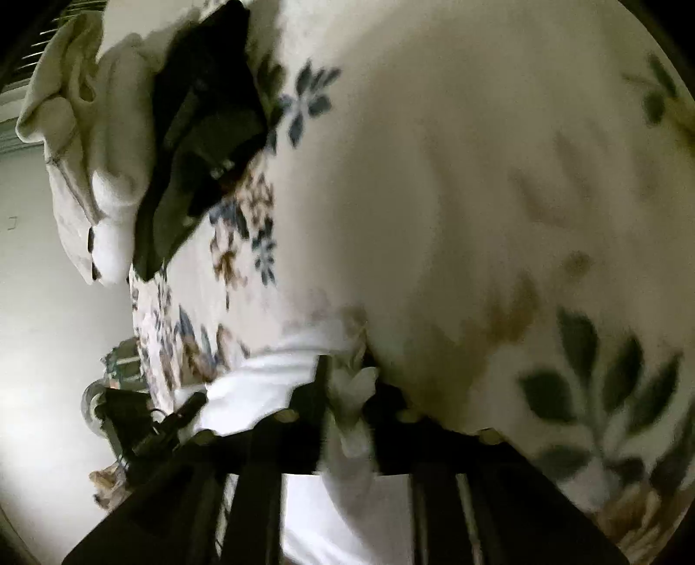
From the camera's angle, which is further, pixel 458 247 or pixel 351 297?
pixel 351 297

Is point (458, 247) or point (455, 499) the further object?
point (458, 247)

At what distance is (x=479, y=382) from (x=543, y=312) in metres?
0.039

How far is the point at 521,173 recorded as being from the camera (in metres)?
0.074

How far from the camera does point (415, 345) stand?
0.378 ft

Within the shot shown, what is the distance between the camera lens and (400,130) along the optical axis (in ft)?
0.338

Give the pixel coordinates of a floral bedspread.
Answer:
(435, 174)

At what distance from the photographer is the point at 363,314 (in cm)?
13.2

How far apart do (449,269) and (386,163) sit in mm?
55

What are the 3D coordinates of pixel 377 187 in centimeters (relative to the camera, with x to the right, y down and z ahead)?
(1.5, -4.9, 11.7)

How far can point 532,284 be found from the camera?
3.14 inches

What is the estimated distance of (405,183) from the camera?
0.352 ft

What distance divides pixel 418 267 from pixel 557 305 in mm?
59

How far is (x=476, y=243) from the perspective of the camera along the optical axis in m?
0.092

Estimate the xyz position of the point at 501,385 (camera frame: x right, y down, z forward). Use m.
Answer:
(0.062, 0.035, 0.091)

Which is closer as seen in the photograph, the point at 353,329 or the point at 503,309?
the point at 503,309

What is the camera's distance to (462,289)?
0.323 ft

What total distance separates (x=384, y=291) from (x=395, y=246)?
21mm
